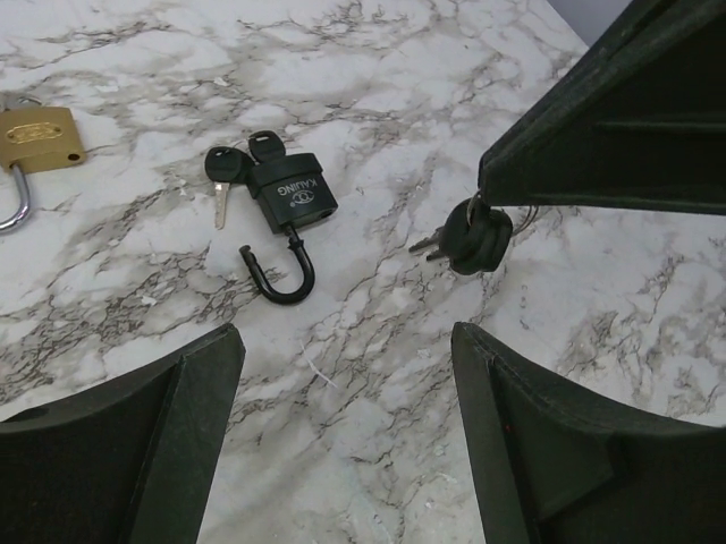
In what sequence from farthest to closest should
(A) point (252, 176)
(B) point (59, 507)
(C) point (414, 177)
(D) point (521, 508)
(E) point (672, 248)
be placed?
(E) point (672, 248)
(C) point (414, 177)
(A) point (252, 176)
(D) point (521, 508)
(B) point (59, 507)

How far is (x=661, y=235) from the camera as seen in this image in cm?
48.4

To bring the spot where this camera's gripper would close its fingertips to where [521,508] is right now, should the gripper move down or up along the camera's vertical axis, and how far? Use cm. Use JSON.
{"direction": "down", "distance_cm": 2.6}

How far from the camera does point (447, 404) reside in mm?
319

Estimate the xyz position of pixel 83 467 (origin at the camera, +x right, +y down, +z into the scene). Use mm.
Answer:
(-42, 28, 66)

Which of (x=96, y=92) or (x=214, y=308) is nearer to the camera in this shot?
(x=214, y=308)

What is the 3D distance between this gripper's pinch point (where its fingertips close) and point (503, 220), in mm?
66

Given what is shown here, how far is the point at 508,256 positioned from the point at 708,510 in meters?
0.367

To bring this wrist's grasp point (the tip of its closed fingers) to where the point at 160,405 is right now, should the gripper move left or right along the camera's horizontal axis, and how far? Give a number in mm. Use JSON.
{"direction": "left", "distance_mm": 35}

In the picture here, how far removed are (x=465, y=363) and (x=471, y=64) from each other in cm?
46.9

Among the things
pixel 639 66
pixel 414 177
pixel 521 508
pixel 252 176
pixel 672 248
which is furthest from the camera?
pixel 672 248

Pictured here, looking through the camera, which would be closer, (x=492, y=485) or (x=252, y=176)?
(x=492, y=485)

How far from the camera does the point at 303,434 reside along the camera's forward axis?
278mm

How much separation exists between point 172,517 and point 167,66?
0.374m

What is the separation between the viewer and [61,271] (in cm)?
27.3

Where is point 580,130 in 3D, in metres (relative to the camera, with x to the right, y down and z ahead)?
(0.060, -0.042, 0.125)

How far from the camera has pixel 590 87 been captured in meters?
0.119

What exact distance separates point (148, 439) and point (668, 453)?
8.5cm

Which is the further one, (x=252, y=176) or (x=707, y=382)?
(x=707, y=382)

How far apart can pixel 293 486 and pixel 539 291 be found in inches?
10.23

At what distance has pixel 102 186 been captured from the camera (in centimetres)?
30.4

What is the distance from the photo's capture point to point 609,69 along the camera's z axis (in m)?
0.117

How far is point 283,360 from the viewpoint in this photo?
0.964 feet

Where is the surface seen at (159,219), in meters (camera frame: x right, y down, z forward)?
(-0.144, -0.041, 0.307)

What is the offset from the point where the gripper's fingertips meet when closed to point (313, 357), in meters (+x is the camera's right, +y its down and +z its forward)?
(-0.029, 0.035, 0.152)

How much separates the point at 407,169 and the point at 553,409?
0.346m

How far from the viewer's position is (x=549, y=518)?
7.4cm
